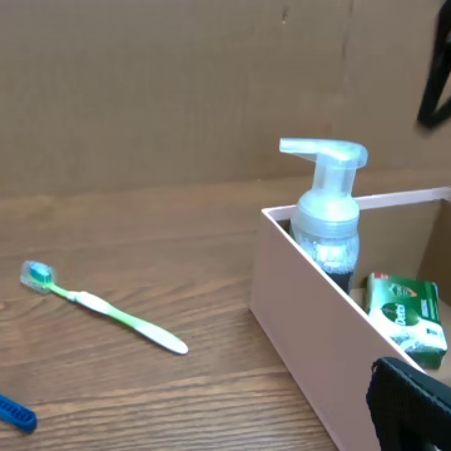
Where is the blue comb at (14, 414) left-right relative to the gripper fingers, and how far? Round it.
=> About 4 in left, I think.
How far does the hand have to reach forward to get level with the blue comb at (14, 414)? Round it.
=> 5 in or so.
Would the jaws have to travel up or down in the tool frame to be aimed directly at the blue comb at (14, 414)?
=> For pointing at the blue comb at (14, 414), the required vertical shift in the gripper's frame is down.
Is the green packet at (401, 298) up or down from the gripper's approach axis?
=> Go down.
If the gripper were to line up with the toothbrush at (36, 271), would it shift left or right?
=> From what I can see, left.
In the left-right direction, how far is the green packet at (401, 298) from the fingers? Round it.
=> Best guess: 8 in right.
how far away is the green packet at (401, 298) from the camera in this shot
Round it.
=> Somewhere near 14 in.
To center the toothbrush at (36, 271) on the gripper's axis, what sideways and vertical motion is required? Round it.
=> It's 5 in left and 5 in down in the gripper's frame.
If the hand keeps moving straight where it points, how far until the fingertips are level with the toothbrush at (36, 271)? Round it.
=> 10 in in the pointing direction.
